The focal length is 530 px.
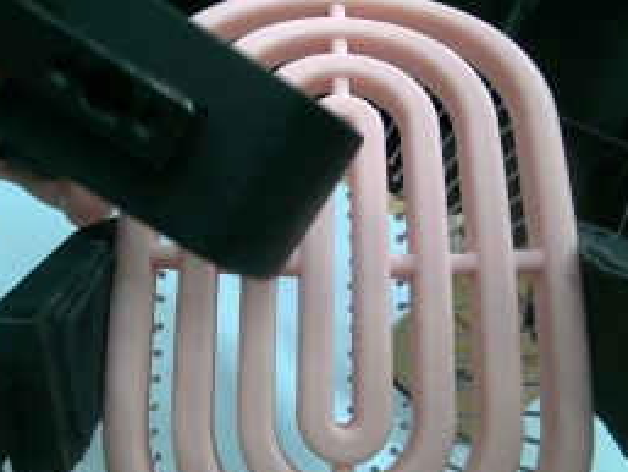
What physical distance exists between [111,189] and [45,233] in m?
0.29

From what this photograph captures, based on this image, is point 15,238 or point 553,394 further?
point 15,238

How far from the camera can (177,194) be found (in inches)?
2.32

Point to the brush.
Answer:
[353,272]

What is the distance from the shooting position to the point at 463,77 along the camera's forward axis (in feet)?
0.28

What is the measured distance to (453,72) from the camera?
0.09m

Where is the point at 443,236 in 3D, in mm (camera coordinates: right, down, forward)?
(19, 0, 79)

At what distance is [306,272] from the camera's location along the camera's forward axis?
78mm

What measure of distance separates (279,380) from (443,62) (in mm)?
211

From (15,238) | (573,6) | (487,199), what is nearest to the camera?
(487,199)

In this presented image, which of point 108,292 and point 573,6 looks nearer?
point 108,292

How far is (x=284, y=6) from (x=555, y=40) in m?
1.88

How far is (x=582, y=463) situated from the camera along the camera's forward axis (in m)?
0.07

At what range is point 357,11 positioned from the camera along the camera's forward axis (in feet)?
0.32

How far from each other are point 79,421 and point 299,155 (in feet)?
0.14

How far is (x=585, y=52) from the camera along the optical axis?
5.229 feet

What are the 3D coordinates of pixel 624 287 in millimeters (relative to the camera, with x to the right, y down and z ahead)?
(40, 7, 70)

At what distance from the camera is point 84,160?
59mm
